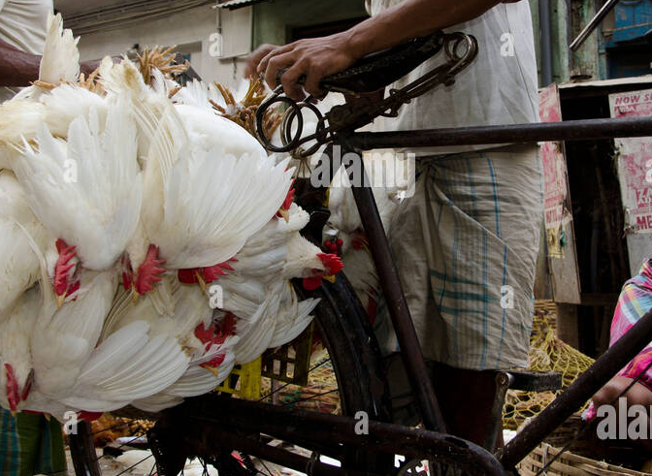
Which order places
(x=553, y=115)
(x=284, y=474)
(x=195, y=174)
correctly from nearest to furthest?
(x=195, y=174), (x=284, y=474), (x=553, y=115)

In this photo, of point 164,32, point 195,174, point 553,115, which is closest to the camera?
point 195,174

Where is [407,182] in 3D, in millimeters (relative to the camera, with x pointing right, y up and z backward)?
(207, 141, -1866)

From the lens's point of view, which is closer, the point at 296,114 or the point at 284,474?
the point at 296,114

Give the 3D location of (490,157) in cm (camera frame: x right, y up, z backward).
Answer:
(40, 19, -175)

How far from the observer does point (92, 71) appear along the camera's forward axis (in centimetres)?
183

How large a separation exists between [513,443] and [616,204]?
4699mm

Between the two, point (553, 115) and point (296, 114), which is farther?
point (553, 115)

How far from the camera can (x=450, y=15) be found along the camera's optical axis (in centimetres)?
153

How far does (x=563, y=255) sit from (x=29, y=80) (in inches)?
171

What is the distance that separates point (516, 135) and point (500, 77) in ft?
0.87

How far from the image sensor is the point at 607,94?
17.7 ft

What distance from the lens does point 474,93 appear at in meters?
1.75

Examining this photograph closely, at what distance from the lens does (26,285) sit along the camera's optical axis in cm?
137

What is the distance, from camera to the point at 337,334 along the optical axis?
5.69 feet

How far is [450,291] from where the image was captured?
179cm

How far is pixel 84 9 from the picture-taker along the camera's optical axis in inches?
429

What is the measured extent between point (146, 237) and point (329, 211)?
1.76 feet

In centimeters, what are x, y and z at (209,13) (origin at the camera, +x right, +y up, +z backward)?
(-150, 292, -960)

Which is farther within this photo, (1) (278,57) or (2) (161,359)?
(1) (278,57)

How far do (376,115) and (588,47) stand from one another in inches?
236

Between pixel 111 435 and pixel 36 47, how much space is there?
70.8 inches

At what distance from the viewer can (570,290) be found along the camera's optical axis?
552 centimetres
